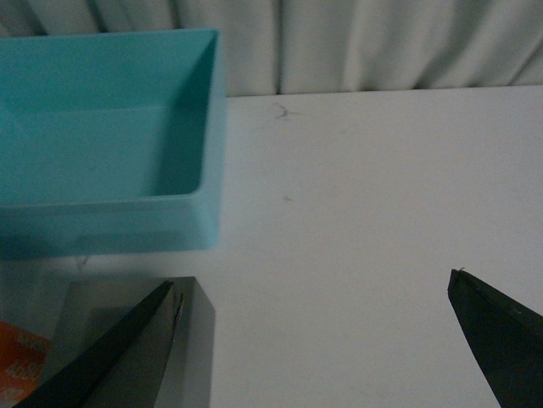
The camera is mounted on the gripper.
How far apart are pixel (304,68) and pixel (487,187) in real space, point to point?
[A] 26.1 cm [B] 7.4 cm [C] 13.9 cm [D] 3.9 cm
[A]
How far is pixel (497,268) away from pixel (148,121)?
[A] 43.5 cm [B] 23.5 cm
[A]
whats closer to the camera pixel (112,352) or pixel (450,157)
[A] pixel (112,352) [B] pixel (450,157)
[A]
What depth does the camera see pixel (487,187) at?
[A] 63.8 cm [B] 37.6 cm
[B]
